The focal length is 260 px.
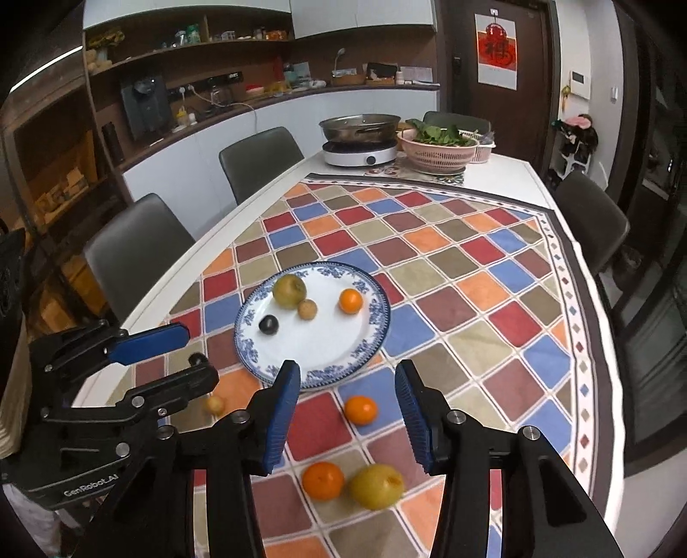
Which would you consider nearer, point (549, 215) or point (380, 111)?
point (549, 215)

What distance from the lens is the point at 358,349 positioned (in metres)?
0.315

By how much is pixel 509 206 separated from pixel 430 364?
1.649ft

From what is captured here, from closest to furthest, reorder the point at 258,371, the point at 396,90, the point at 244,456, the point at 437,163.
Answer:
the point at 244,456
the point at 258,371
the point at 437,163
the point at 396,90

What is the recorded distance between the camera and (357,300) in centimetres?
35.1

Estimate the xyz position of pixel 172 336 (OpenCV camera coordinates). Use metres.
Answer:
(-0.110, 0.026, 0.140)

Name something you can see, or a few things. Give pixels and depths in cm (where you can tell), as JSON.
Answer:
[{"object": "steel pan", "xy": [358, 125]}, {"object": "white cooktop", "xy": [360, 155], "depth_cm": 70.3}, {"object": "plate", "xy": [369, 338], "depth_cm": 32.3}]

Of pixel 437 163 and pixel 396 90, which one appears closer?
pixel 437 163

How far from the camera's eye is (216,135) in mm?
980

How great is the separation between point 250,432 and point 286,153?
110.4 cm

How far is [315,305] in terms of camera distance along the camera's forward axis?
0.358m

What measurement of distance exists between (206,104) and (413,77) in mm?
1467

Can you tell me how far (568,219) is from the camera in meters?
0.517

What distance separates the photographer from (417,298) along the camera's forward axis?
0.375 meters

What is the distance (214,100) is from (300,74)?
984 mm

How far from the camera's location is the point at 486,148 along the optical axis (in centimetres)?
72.8

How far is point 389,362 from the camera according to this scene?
0.310 metres

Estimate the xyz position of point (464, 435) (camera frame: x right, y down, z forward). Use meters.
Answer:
(0.037, 0.044, 0.069)
